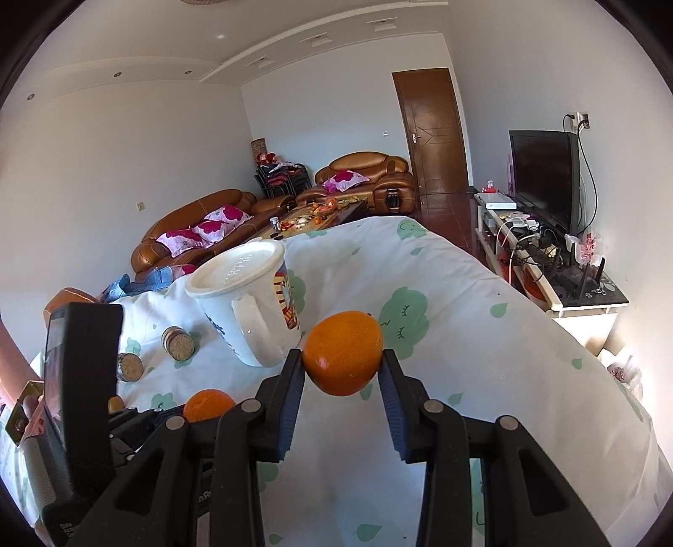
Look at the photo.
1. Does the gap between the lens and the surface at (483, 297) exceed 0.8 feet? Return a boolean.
false
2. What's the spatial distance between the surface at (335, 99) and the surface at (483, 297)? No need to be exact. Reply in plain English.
A string stretched from the surface at (335, 99) to the surface at (483, 297) would measure 14 feet.
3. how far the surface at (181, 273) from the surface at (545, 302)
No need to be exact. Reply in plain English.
The actual distance between the surface at (181, 273) and the surface at (545, 302) is close to 6 feet.
